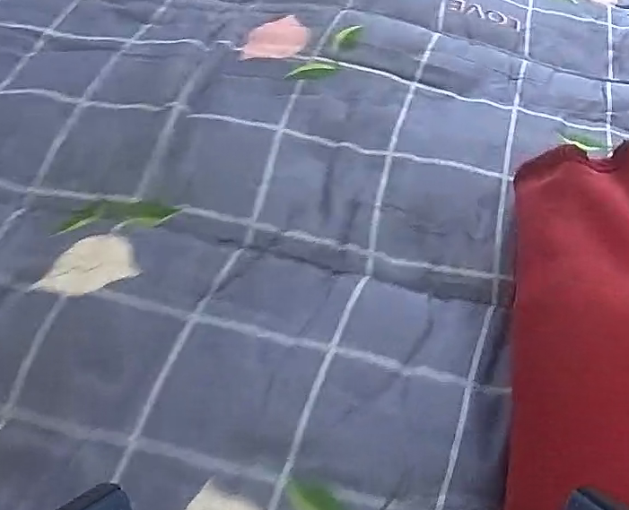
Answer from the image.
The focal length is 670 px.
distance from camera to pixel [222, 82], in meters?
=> 0.427 m.
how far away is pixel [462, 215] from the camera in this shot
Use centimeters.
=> 37.7 cm.
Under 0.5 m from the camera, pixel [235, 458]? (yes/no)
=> Yes.
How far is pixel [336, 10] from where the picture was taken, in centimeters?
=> 48.0 cm.
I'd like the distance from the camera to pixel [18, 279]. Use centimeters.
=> 33.7 cm.
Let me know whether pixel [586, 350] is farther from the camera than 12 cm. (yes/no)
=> Yes.
